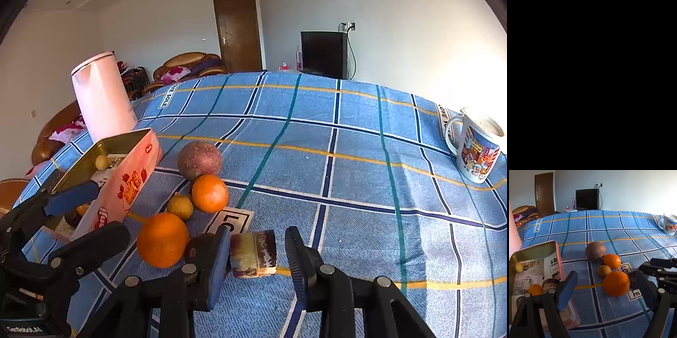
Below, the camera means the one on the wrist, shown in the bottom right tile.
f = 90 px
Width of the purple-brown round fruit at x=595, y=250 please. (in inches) 1.9 in
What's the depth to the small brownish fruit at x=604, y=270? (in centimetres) 17.8 cm
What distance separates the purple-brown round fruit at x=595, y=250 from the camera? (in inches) 8.0 in
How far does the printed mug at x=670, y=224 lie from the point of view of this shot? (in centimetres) 36.5 cm
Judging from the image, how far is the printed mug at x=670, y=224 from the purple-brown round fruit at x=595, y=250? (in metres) 0.396 m
